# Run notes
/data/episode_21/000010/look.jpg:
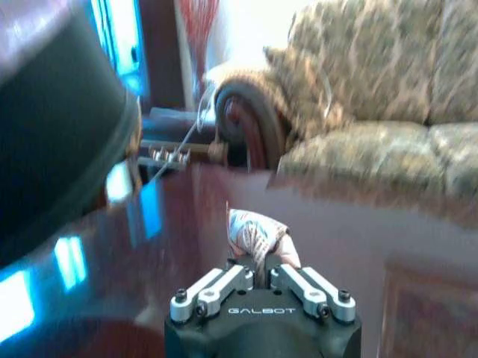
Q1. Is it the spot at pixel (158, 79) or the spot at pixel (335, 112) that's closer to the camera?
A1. The spot at pixel (335, 112).

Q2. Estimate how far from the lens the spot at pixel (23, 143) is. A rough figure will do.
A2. 0.17 m.

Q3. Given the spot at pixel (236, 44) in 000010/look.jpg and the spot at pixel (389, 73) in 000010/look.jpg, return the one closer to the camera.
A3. The spot at pixel (389, 73) in 000010/look.jpg.

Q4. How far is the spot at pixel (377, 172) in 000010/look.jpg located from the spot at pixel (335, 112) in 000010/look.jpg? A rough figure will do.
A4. 0.43 m.

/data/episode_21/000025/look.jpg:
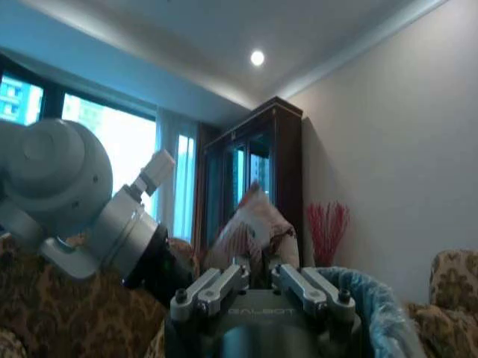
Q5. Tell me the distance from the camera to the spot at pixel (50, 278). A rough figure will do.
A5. 1.07 m.

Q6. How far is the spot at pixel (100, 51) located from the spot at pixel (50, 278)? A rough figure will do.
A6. 1.91 m.

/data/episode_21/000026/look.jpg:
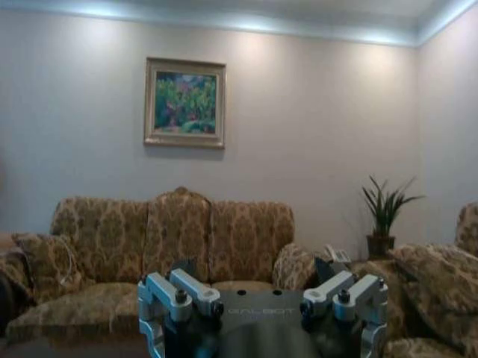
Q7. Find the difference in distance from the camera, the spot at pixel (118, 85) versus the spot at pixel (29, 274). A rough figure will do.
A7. 0.88 m.

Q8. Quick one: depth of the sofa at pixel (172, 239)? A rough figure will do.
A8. 2.04 m.

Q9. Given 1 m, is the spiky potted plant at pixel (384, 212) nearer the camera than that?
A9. No.

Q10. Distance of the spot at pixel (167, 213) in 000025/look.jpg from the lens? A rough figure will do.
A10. 3.55 m.

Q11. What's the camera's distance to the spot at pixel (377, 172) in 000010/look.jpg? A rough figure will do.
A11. 0.77 m.

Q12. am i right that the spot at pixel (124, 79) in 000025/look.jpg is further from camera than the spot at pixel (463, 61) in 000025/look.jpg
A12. Yes.

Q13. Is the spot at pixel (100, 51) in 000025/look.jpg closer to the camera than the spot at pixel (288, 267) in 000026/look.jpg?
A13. No.

